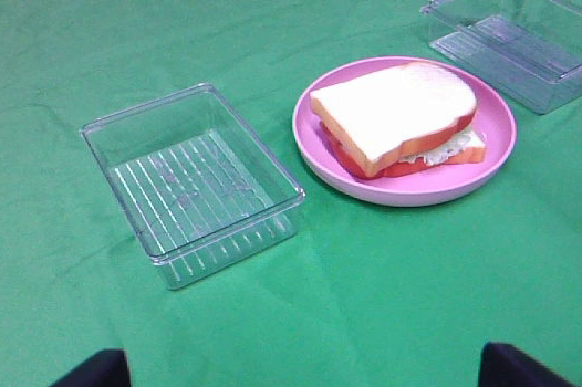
Operator: Is the left half of the image free of the sandwich?
1) no
2) yes
Robot: 2) yes
Operator: Pulling the sandwich toward the side edge of the photo it's farthest from: right or left?
1) left
2) right
Robot: 1) left
